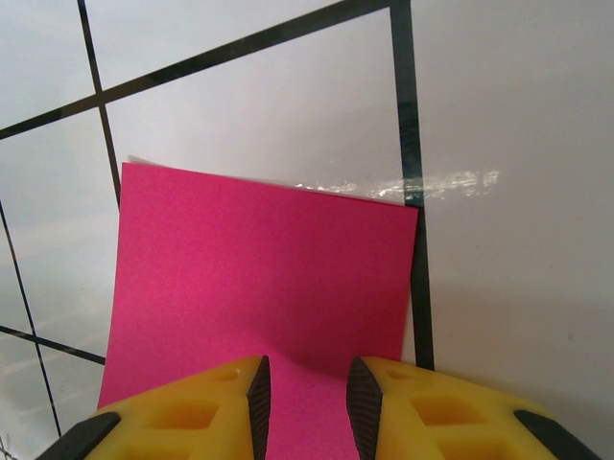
distance camera the point at [263, 100]
Report lengths in centimeters.
Estimated at 8.9 cm.
Given the point at [288, 318] and the point at [516, 374], return the one farther from the camera.
Farther: the point at [288, 318]
Quick one: depth of the point at [341, 408], in centimeters?
Its depth is about 9.6 cm.
What's the length of the vector from the point at [341, 408] to the point at [498, 324], in centimeters?
Straight line: 4.6 cm.
